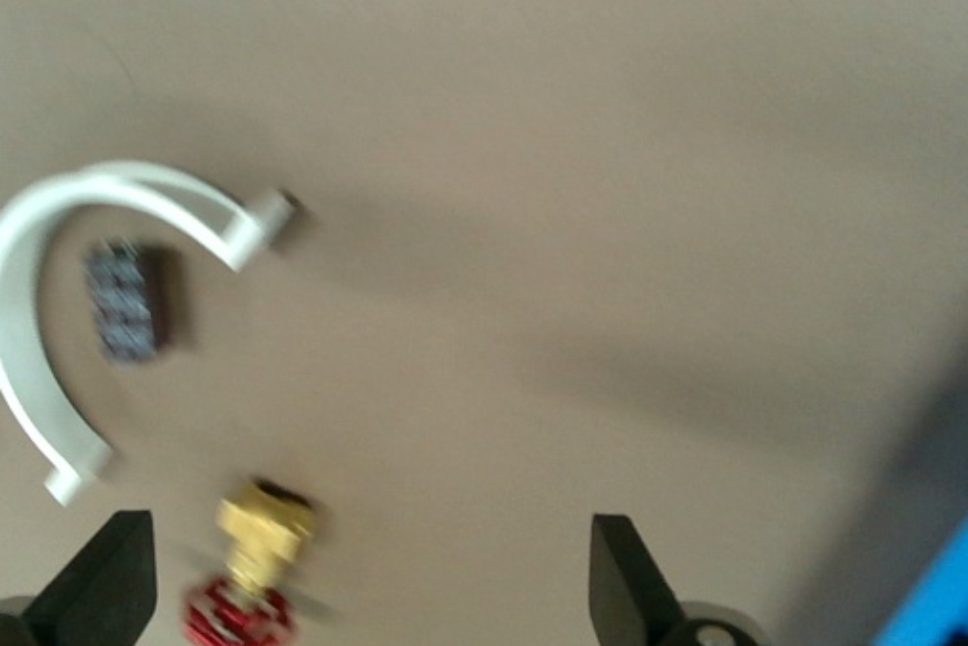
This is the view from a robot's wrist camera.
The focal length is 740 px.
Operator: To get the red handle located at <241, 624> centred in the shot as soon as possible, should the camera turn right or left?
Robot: left
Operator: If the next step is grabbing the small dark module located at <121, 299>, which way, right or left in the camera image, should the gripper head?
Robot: left
